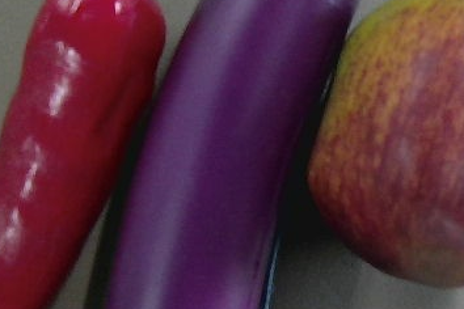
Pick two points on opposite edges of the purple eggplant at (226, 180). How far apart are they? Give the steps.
True size ≈ 3.9 cm
Edges: (139, 155), (280, 196)
Size in pixels = √((280 - 139)² + (196 - 155)²) = 147 px
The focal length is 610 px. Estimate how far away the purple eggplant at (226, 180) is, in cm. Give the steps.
Distance = focal length × true size / size in pixels = 610 × 3.9 / 147 = 16.2 cm
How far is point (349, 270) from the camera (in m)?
0.194
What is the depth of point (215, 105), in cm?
15.3
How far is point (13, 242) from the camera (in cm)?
15.8
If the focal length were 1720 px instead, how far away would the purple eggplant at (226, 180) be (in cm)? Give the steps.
Distance = focal length × true size / size in pixels = 1720 × 3.9 / 147 = 45.6 cm
